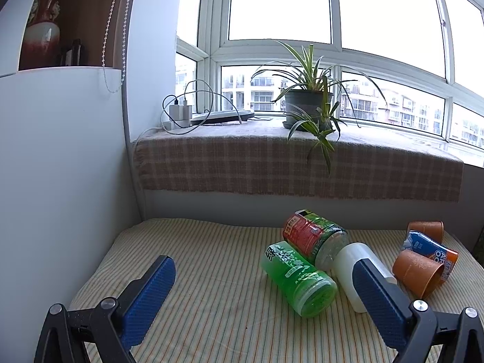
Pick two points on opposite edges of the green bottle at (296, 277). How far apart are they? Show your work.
Actual size ≈ 5.4 cm
Edges: (282, 292), (310, 264)
Size in pixels = √((310 − 282)² + (292 − 264)²) = 40 px
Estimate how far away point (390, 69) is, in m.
0.941
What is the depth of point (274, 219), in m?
0.523
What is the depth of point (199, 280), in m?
0.327
